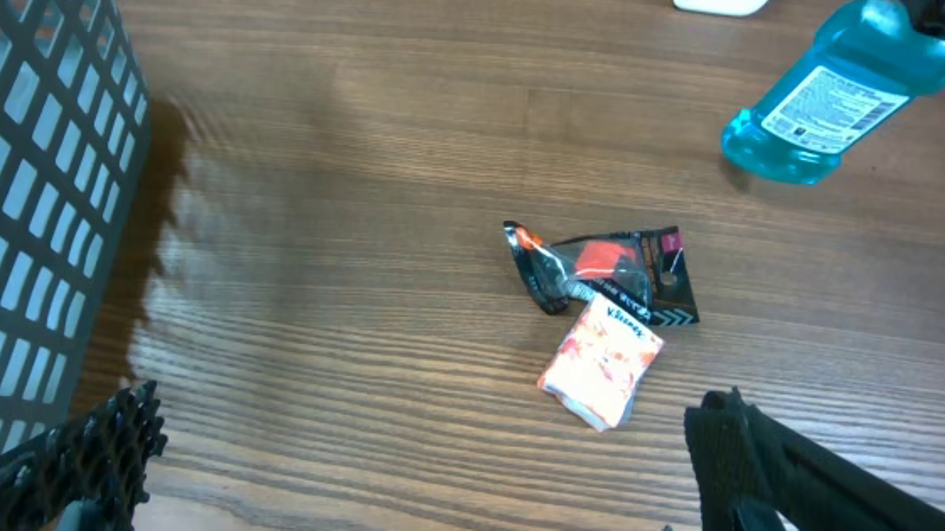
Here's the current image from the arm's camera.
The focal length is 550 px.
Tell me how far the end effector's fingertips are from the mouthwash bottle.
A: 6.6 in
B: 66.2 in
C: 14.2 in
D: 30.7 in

C

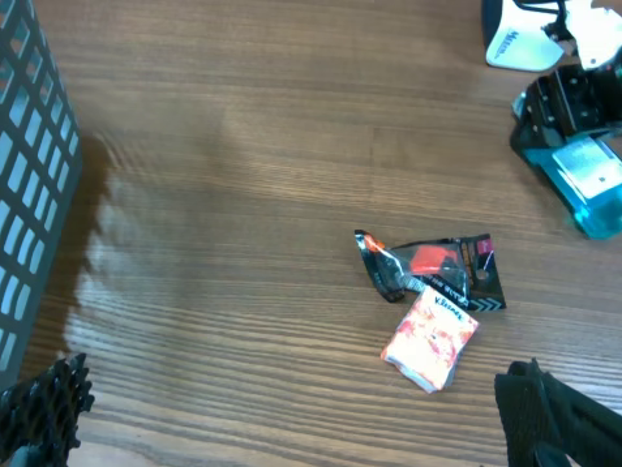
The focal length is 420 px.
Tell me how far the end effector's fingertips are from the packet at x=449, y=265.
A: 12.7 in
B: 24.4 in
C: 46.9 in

A

